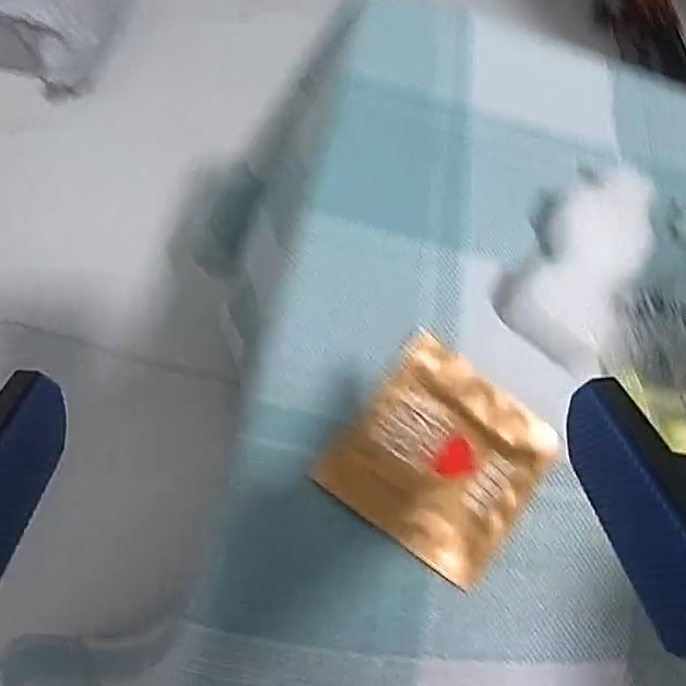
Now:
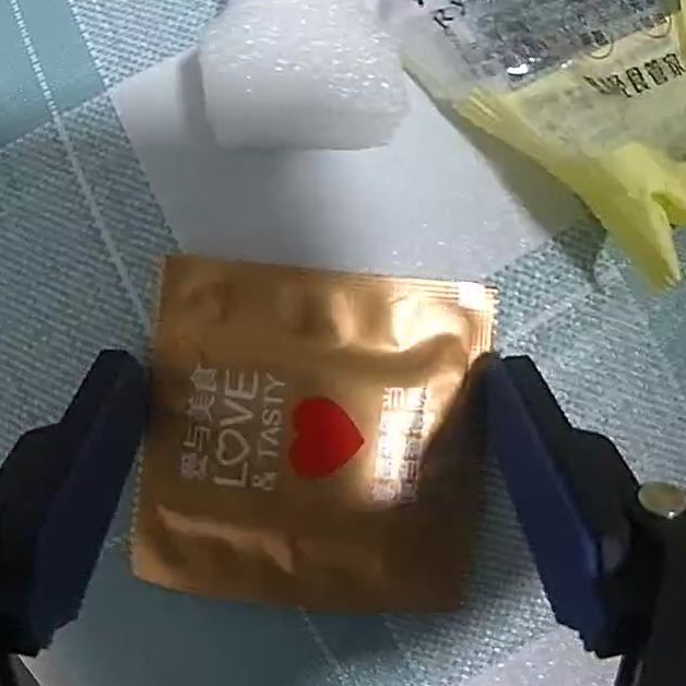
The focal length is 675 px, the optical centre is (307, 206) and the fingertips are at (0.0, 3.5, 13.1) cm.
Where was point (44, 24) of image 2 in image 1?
[450, 195]
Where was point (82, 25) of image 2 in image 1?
[469, 211]
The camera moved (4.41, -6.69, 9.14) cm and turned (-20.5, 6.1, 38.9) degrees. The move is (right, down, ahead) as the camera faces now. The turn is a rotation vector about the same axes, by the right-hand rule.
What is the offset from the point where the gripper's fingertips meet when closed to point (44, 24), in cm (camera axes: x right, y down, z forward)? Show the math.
Match in image 1: (450, 195)
Lens distortion: too large to triangulate
Depth ≈ 13.7 cm
Right of the camera ≈ -5.8 cm
Down from the camera ≈ -4.0 cm
Offset = (right, down, depth) - fingertips = (-5.8, -4.0, 13.7) - (0.0, 3.5, 13.1) = (-5.8, -7.5, 0.6) cm
Between the fingers? no
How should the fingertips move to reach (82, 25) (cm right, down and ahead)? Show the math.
Match in image 1: (469, 211)
Lens distortion: too large to triangulate
Depth ≈ 13.7 cm
Right of the camera ≈ -4.9 cm
Down from the camera ≈ -3.9 cm
Offset = (right, down, depth) - fingertips = (-4.9, -3.9, 13.7) - (0.0, 3.5, 13.1) = (-4.9, -7.4, 0.6) cm
Between the fingers? no
